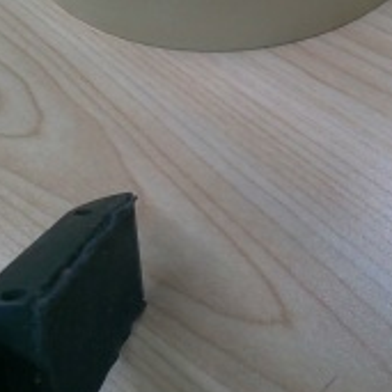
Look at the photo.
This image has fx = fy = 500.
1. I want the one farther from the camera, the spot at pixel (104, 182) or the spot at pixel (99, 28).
the spot at pixel (99, 28)
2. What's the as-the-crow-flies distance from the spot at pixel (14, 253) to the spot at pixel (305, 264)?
6.2 centimeters
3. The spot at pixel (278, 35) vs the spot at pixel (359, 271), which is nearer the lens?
the spot at pixel (359, 271)
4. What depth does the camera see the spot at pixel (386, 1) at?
13.4 centimeters
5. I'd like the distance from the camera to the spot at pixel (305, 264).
10.3 centimeters
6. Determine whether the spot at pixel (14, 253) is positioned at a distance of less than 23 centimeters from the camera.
yes
